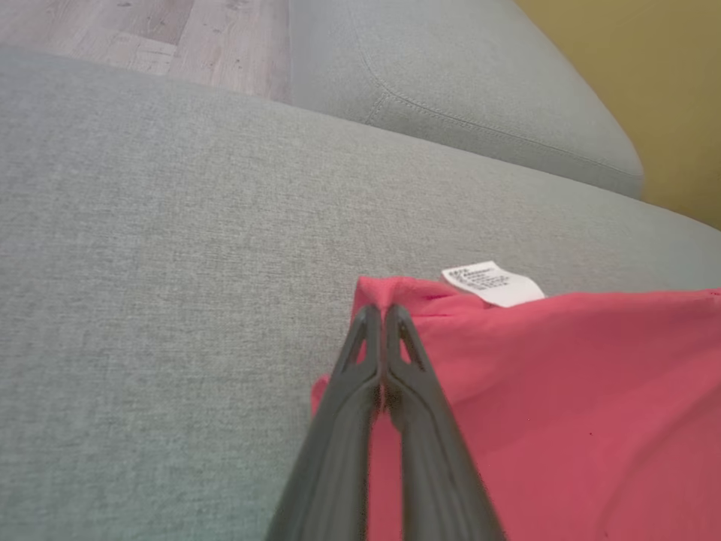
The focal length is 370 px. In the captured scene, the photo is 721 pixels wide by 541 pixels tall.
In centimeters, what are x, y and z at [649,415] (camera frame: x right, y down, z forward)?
(15.3, 7.7, 18.0)

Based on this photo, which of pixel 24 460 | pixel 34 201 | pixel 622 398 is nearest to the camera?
pixel 24 460

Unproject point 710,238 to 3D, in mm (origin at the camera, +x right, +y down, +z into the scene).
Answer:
(459, -43, 447)

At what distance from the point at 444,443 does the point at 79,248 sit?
159mm

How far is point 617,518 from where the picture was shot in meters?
0.146

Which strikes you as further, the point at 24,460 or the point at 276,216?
the point at 276,216

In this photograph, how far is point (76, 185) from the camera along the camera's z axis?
0.168 m

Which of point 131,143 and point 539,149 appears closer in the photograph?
point 131,143

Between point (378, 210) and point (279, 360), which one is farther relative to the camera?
point (378, 210)

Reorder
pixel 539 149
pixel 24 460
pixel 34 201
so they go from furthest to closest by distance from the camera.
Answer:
pixel 539 149
pixel 34 201
pixel 24 460

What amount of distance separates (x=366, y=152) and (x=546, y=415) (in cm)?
20.1

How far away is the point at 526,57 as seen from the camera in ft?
2.060

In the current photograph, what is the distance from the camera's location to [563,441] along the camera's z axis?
159 millimetres

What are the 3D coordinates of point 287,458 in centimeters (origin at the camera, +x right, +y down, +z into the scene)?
(-2.6, 6.5, 12.5)

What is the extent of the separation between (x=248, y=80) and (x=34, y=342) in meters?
0.993

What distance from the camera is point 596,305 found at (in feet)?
0.543

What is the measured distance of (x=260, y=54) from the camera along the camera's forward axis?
3.467ft

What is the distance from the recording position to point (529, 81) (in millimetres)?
561

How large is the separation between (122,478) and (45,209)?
0.382 feet

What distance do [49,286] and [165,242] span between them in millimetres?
44

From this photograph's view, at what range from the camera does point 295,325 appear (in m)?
0.157

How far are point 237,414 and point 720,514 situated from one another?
0.246m

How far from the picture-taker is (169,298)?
0.147 metres
